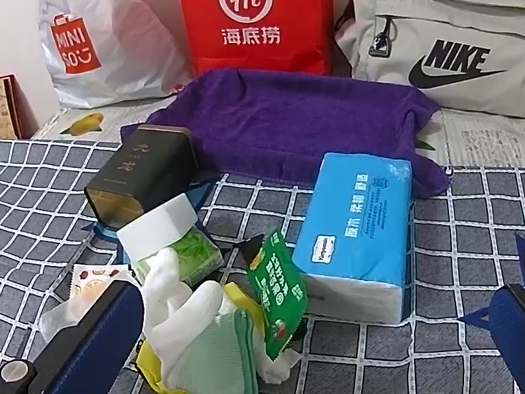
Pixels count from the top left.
Which half, top or bottom, does the grey Nike bag near (x=479, y=46) occupy after the frame is given a three-quarter turn clockwise?
=> top
Which of the image's two halves, left or right, should you print if you want the grey Nike bag near (x=479, y=46) in the print?
=> right
